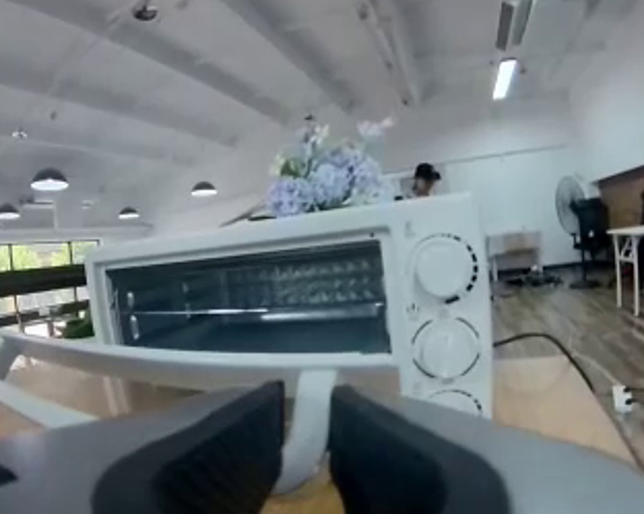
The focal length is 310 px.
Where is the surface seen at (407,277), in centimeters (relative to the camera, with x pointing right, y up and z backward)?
(6.6, -1.6, -23.5)

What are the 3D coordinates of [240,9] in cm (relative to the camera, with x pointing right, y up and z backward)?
(-91.1, 274.8, -279.2)

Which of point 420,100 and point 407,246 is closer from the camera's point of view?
point 407,246

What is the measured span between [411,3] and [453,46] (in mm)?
1280

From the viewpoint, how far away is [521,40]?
262.2 centimetres

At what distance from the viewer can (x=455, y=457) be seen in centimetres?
6.8

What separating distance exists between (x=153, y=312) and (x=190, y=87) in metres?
5.47

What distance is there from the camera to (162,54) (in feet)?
11.37

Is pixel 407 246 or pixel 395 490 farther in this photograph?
pixel 407 246

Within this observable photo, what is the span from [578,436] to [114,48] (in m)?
5.03

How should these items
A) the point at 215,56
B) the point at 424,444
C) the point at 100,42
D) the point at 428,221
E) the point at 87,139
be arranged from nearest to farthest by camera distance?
the point at 424,444 → the point at 428,221 → the point at 100,42 → the point at 215,56 → the point at 87,139

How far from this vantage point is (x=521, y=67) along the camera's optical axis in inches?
137.12

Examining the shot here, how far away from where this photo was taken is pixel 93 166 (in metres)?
5.95

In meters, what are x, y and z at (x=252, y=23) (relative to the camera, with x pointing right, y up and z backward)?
(-0.814, 2.731, -3.033)

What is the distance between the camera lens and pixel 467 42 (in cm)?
367.9

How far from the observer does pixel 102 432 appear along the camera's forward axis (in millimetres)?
66

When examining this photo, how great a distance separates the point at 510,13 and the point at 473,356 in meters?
3.49

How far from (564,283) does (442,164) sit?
3.05 metres

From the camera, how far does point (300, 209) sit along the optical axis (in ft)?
0.91

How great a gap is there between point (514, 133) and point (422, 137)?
1813 mm

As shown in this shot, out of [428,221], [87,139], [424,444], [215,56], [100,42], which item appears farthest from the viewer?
[87,139]

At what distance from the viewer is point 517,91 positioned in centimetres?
485.7

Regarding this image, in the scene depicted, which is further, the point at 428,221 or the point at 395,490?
the point at 428,221
